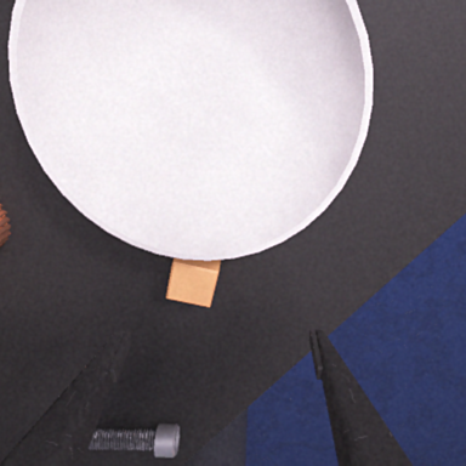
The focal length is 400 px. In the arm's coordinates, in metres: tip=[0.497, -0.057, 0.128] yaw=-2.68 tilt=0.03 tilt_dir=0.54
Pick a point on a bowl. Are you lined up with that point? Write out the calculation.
Bowl: at (194, 114)
Going straight down, the gripper lands at: (236, 217)
Gap right in the image ≈ -0.022 m
Gap up in the image ≈ 0.051 m
Image right, in the arm's axes = (cos(yaw), sin(yaw)) = (cos(-2.68), sin(-2.68)) = (-0.895, -0.445)
Image up, in the arm's axes = (-sin(yaw), cos(yaw)) = (0.445, -0.895)
Move = gap right * image right + gap up * image up = -0.022 * (-0.895, -0.445) + 0.051 * (0.445, -0.895) = (0.042, -0.036) m
New position = tip + move = (0.497, -0.057) + (0.042, -0.036) = (0.539, -0.093) m
Distance to move = sqrt(0.042^2 + (-0.036)^2) = 0.055 m
Lined up (within 0.02 m)? 0.055 >= 0.02, so no
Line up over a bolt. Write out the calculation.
Bolt: at (140, 439)
Going straight down, the gripper lands at: (236, 217)
Gap right in the image ≈ -0.082 m
Gap up in the image ≈ -0.206 m
Image right, in the arm's axes = (cos(yaw), sin(yaw)) = (cos(-2.68), sin(-2.68)) = (-0.895, -0.445)
Image up, in the arm's axes = (-sin(yaw), cos(yaw)) = (0.445, -0.895)
Move = gap right * image right + gap up * image up = -0.082 * (-0.895, -0.445) + (-0.206) * (0.445, -0.895) = (-0.018, 0.221) m
New position = tip + move = (0.497, -0.057) + (-0.018, 0.221) = (0.479, 0.164) m
Distance to move = sqrt((-0.018)^2 + 0.221^2) = 0.222 m
Already lined up (within 0.02 m)? 0.222 >= 0.02, so no
